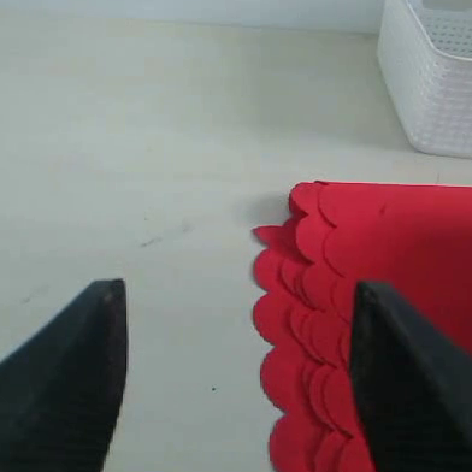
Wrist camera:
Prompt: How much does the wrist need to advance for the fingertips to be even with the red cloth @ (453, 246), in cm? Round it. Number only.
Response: 24

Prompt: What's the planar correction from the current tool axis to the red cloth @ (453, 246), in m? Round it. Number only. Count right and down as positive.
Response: (0.14, 0.11)

